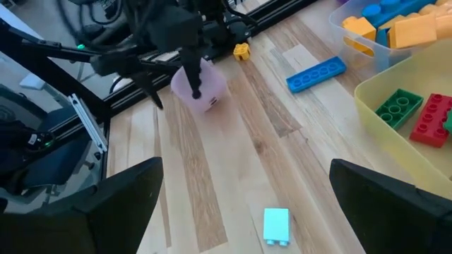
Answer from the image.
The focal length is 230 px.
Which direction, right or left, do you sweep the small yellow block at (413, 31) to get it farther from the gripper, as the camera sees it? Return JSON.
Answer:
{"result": "right"}
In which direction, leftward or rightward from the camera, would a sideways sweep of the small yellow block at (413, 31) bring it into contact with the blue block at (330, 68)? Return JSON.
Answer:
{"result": "leftward"}
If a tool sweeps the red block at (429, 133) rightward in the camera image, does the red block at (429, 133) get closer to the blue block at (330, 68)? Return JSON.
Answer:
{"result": "no"}
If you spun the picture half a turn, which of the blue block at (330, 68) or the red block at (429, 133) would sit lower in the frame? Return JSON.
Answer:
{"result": "the blue block"}
